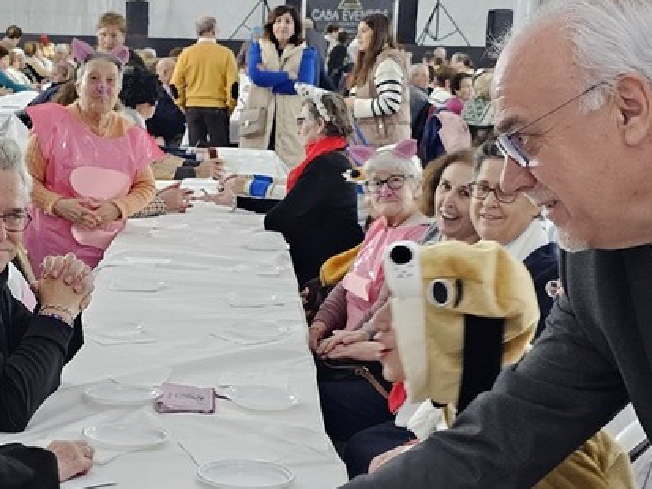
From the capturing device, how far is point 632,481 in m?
2.46

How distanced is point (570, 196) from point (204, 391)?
1469 millimetres

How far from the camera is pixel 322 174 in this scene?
5.61m

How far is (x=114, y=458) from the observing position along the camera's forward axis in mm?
2495

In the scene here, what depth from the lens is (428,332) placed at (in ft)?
8.76

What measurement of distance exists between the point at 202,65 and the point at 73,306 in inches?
317

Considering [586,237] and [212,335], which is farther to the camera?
[212,335]

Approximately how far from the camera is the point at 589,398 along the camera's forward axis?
1947mm

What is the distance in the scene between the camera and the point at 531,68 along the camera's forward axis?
5.40ft

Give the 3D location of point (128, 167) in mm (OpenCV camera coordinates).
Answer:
(-811, -316, 5456)

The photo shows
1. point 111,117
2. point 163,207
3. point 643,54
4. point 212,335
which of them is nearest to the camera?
point 643,54

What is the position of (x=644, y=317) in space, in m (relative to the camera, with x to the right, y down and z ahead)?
(0.41, 0.10, 1.77)

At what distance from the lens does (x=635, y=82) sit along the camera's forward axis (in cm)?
159

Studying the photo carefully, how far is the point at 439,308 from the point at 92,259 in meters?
2.80

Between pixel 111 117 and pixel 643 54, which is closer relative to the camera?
pixel 643 54

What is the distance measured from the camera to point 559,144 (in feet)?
5.37

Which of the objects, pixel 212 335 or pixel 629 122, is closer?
pixel 629 122

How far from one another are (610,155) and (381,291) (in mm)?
2629

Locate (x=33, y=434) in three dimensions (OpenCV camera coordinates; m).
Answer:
(-0.59, 0.39, 2.67)

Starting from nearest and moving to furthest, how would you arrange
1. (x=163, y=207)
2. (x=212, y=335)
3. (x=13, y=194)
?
(x=13, y=194), (x=212, y=335), (x=163, y=207)

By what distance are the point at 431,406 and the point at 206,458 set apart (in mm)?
671

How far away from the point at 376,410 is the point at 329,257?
1547 mm

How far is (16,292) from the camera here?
12.3 ft
